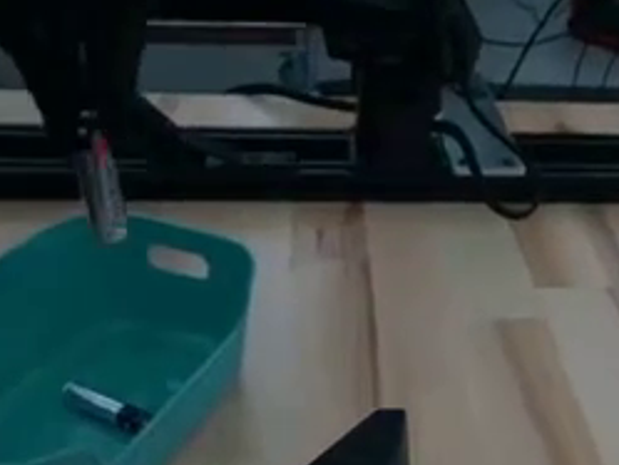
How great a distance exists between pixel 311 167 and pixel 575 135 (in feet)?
0.673

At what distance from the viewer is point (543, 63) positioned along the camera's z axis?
3340 millimetres

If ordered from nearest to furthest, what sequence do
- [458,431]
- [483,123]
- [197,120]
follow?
[458,431] → [483,123] → [197,120]

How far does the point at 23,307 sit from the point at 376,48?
24.6cm

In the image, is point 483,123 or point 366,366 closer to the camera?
point 366,366

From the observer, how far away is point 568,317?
421mm

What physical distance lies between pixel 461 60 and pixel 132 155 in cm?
21.6

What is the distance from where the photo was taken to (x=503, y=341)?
0.404 metres

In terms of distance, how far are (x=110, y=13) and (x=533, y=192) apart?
12.66 inches

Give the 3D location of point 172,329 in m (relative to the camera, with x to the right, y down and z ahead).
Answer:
(-0.065, 0.048, 0.404)

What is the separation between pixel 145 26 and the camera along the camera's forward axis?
0.995 feet

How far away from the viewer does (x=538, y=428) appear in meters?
0.348

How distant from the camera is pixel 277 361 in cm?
39.5

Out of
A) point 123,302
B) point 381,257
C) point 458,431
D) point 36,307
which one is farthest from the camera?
point 381,257

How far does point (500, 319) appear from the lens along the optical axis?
420mm

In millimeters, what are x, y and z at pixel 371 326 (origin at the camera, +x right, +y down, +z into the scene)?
(33, 49, 418)

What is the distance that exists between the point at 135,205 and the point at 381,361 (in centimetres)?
21.2

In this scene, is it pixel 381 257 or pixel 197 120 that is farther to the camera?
pixel 197 120

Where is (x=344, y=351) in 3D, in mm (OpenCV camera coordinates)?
(18, 59, 400)

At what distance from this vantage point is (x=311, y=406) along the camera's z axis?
14.41 inches

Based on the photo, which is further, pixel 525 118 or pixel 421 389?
pixel 525 118

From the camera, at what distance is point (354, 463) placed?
8.4cm

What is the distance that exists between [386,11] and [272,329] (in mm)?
188
